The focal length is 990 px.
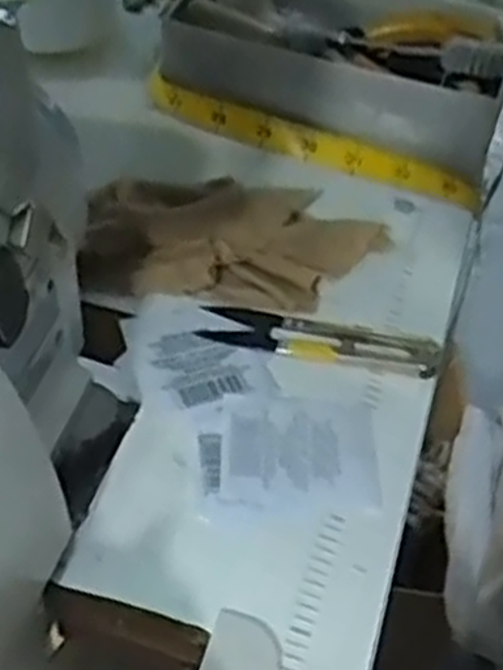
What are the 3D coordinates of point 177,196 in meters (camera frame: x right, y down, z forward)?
(-0.036, -0.066, 0.478)

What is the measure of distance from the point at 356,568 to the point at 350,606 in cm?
1.5

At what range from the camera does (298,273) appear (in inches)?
17.74

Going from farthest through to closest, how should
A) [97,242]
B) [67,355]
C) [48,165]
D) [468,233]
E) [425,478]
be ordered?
[425,478], [468,233], [97,242], [67,355], [48,165]

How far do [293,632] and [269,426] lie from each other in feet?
0.29

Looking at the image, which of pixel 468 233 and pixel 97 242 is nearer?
pixel 97 242

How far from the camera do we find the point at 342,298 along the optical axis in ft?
1.49

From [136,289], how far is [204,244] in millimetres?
36

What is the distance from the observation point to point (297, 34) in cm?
54.2

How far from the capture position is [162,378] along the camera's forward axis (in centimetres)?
40.7

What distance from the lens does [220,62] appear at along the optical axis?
52.6cm

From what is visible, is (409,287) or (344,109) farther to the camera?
(344,109)

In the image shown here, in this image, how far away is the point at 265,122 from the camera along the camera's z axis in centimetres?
52.3

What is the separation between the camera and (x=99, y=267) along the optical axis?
1.424 ft

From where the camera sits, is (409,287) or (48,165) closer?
(48,165)

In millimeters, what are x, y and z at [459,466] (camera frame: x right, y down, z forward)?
(193, 123, 924)

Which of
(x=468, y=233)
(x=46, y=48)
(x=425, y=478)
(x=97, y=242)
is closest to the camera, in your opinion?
(x=97, y=242)

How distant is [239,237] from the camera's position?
1.488ft

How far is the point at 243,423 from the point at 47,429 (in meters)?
0.08

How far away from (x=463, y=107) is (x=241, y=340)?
0.17 metres

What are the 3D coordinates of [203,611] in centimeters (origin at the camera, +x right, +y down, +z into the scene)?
(-1.6, 9.3, 33.2)

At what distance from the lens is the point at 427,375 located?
16.54 inches

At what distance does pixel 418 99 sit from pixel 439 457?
0.57 m
